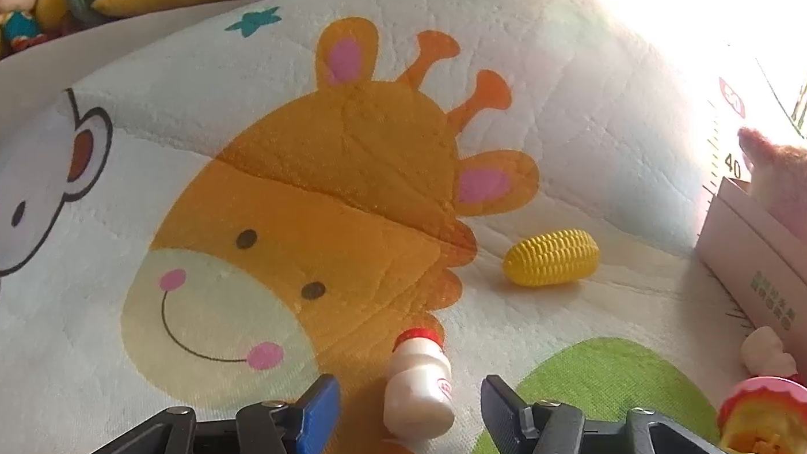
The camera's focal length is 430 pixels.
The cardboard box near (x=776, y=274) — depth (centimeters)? 20.0 centimeters
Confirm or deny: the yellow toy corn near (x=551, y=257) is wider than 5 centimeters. nope
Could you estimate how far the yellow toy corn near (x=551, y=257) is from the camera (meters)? 0.237 meters
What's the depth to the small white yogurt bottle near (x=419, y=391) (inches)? 5.7 inches
